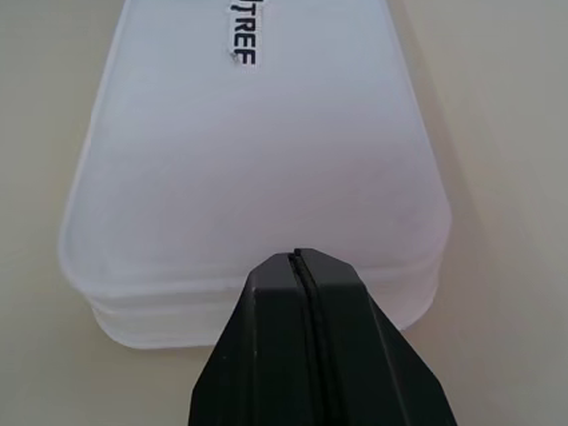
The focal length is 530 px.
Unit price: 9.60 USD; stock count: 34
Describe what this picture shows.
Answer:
A black gripper points toward a translucent white plastic box with rounded corners and a black-and-white label, resting on a plain beige surface.
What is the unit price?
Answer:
The unit price is 9.60 USD.
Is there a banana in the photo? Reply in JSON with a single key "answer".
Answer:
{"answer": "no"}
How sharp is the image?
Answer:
The image is somewhat soft and slightly blurry.
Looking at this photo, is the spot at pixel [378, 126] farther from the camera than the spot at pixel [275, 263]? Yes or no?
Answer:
Yes
